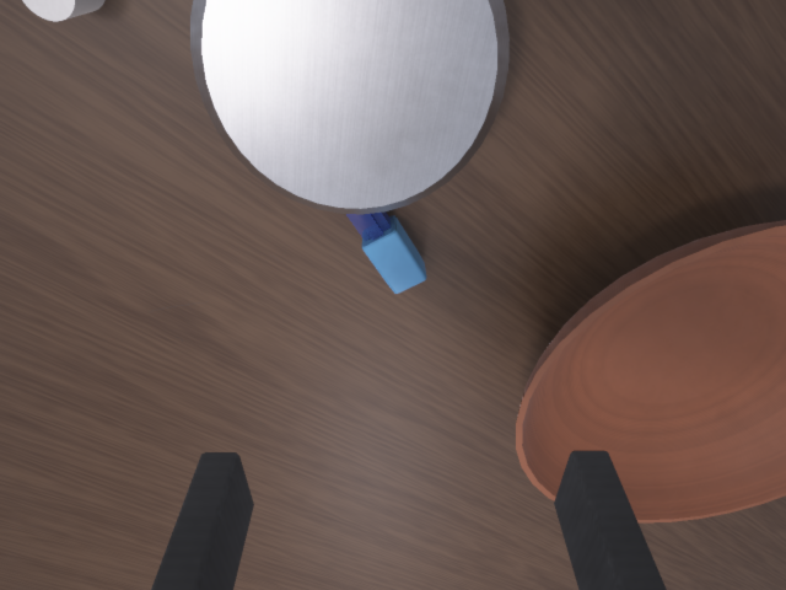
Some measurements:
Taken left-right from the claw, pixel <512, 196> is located 0.044 metres right.
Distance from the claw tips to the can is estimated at 0.098 metres.
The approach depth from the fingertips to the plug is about 0.102 metres.
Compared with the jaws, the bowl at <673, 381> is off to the right.
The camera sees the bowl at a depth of 0.252 metres.
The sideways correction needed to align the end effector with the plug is 0.003 metres left.
